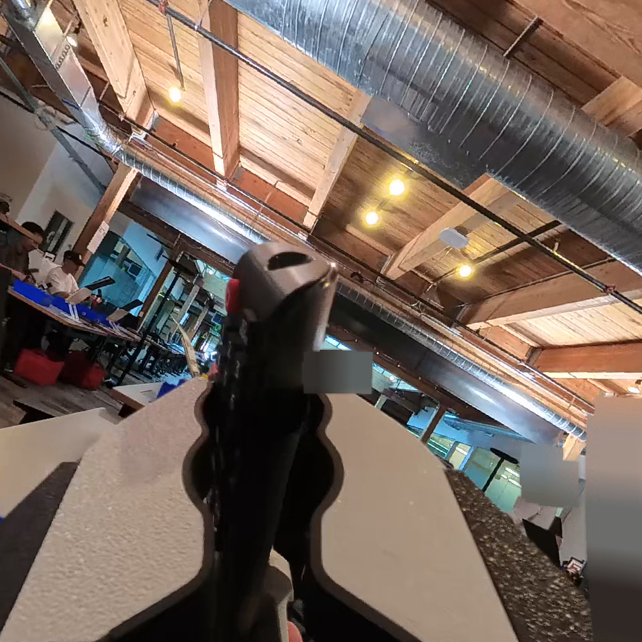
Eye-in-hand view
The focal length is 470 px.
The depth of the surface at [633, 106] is 271.2 cm.
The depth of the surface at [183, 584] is 6.1 cm.
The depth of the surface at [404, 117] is 269.7 cm.
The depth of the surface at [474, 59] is 243.0 cm.
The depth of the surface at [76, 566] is 6.2 cm.
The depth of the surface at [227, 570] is 12.4 cm.
